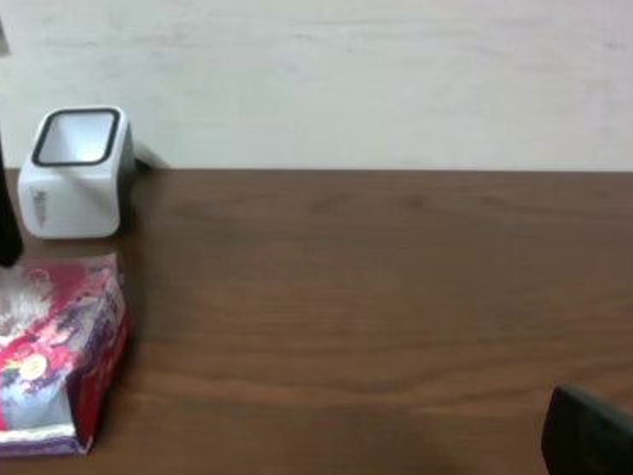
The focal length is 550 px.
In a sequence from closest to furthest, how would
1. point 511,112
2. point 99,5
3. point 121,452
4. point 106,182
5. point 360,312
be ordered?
point 121,452, point 360,312, point 106,182, point 99,5, point 511,112

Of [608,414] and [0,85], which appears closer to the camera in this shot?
[608,414]

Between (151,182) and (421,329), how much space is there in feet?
1.130

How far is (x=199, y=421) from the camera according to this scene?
30.6 centimetres

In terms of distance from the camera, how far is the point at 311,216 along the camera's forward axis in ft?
1.708

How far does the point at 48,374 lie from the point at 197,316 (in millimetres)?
139

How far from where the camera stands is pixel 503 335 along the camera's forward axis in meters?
0.379

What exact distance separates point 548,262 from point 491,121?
0.192 m

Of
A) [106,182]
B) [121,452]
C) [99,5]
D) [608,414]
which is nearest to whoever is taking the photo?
[608,414]

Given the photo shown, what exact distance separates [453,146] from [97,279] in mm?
413

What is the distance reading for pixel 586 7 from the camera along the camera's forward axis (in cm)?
53.9

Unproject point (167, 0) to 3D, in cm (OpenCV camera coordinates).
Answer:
(-14.7, -23.3, 53.1)

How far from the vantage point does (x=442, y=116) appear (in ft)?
1.932

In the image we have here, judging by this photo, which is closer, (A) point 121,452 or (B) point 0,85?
(A) point 121,452

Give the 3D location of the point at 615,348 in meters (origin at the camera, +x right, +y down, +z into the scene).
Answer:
(0.189, 0.071, 0.371)

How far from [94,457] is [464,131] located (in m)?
0.475

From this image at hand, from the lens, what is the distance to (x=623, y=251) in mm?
474

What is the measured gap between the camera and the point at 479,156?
612 mm

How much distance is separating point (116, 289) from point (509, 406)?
9.49 inches

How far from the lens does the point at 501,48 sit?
55.6 centimetres

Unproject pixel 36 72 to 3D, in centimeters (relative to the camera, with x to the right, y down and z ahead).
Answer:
(-30.1, -17.8, 56.3)

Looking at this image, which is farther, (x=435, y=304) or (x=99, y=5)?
(x=99, y=5)

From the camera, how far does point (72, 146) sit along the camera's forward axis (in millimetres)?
481
